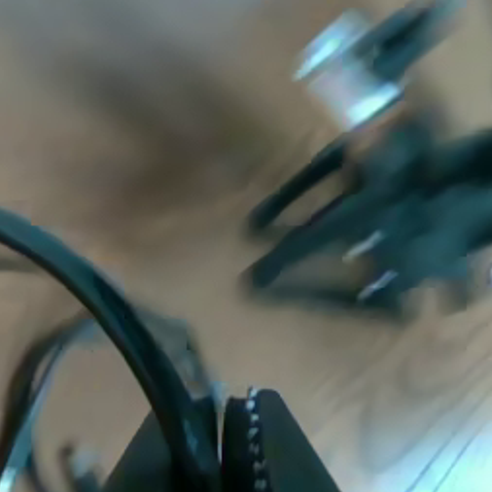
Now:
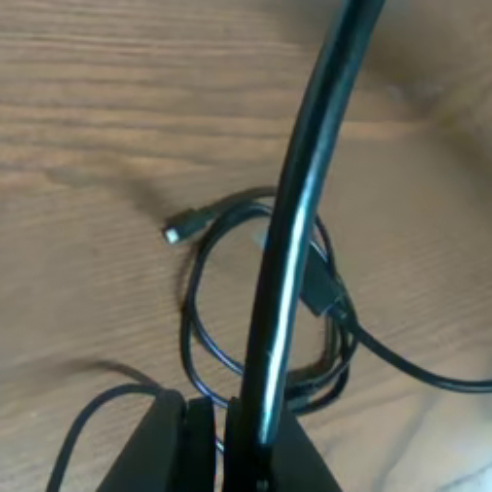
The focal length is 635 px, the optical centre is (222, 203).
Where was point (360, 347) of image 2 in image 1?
hidden
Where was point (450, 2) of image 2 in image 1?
[254, 61]
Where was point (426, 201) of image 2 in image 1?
hidden
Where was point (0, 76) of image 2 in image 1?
out of view
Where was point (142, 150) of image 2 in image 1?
out of view
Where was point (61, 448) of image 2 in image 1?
out of view
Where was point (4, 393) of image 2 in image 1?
out of view
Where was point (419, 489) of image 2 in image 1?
out of view
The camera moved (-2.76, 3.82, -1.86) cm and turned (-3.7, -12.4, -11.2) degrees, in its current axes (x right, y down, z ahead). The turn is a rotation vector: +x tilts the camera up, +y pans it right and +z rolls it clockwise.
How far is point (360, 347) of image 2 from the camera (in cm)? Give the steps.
Match in image 1: hidden, so can't triangulate
Depth by eye ≈ 41.1 cm
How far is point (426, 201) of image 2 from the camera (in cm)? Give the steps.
Match in image 1: hidden, so can't triangulate
Depth by eye ≈ 50.1 cm
